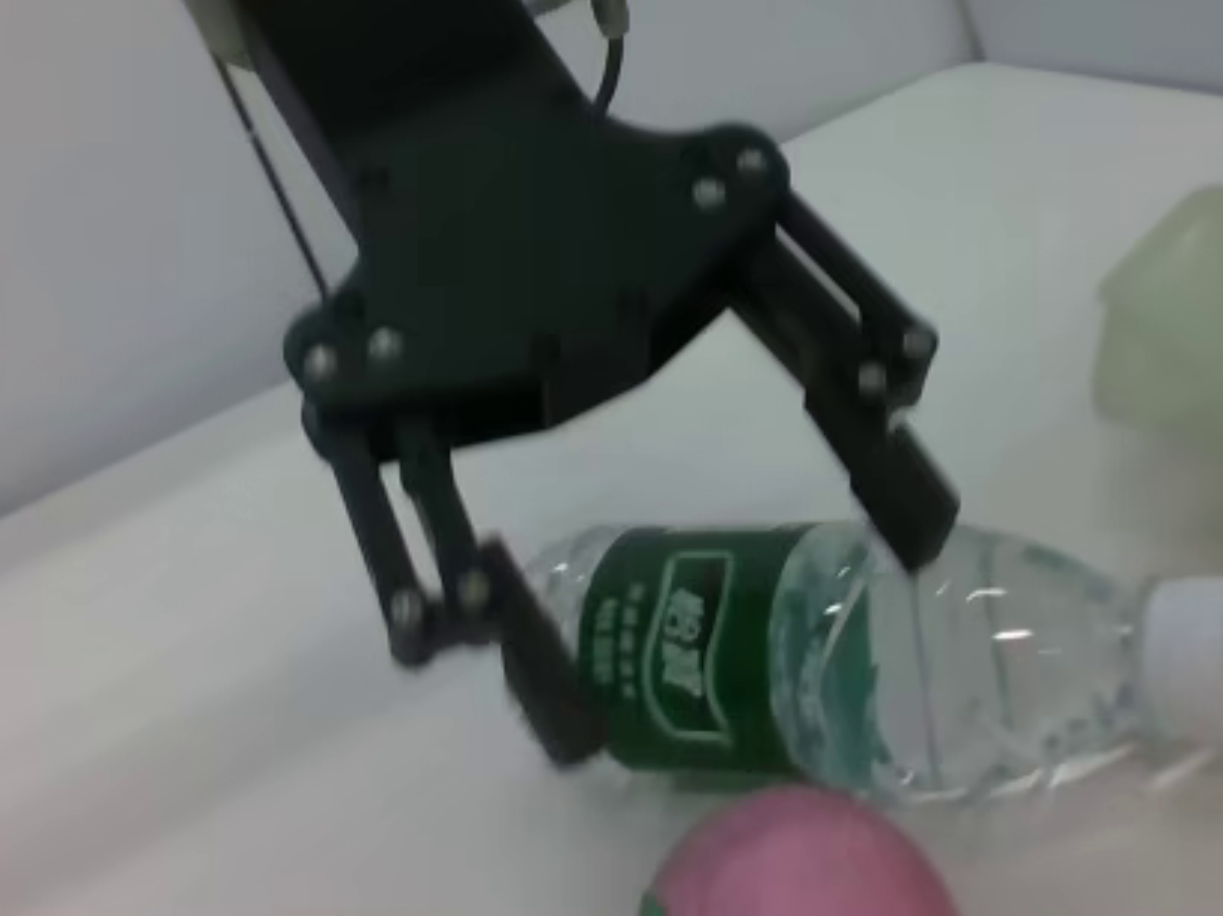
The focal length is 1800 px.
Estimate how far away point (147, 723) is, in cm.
57.2
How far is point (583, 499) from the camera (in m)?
0.612
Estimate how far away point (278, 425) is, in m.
0.787
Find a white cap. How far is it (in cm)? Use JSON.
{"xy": [1203, 631], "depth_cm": 35.6}
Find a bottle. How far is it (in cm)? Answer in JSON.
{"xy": [786, 651], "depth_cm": 39.3}
